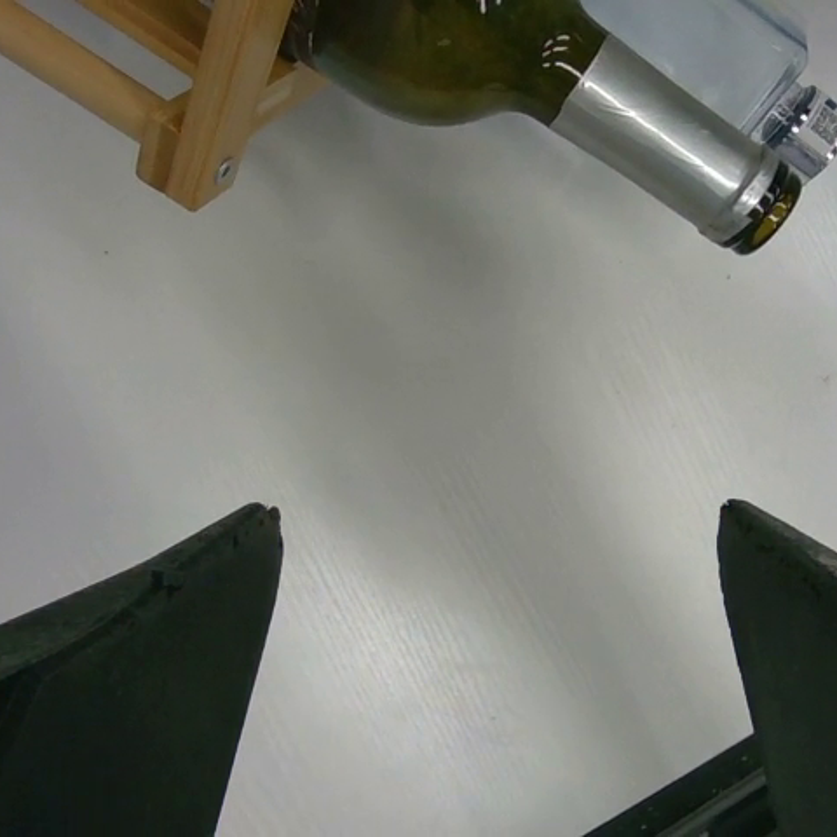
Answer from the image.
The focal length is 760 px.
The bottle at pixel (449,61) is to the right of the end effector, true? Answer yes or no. no
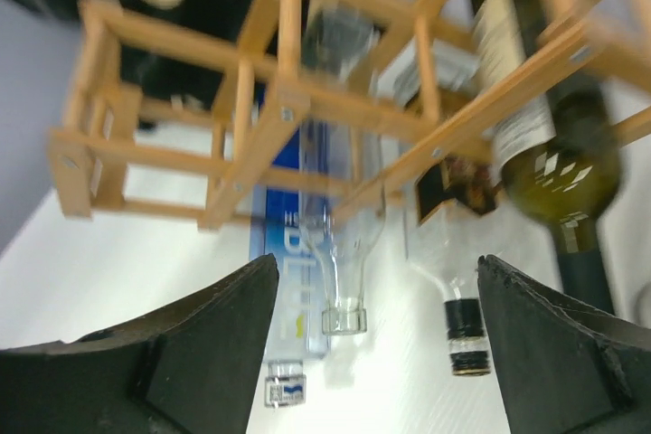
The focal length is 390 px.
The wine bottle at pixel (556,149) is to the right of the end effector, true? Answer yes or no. yes
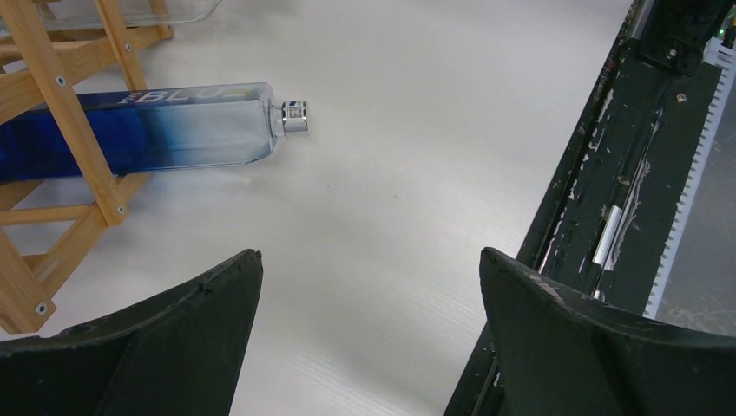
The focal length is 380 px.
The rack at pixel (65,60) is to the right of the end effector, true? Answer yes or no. no
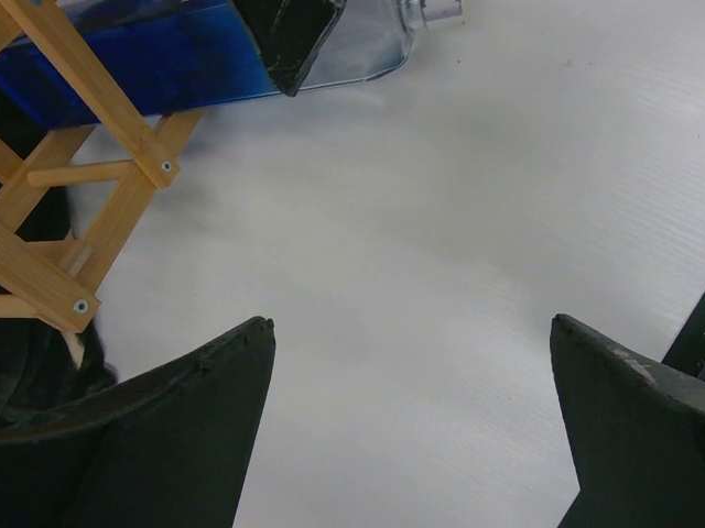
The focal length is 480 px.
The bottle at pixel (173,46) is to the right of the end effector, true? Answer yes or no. no
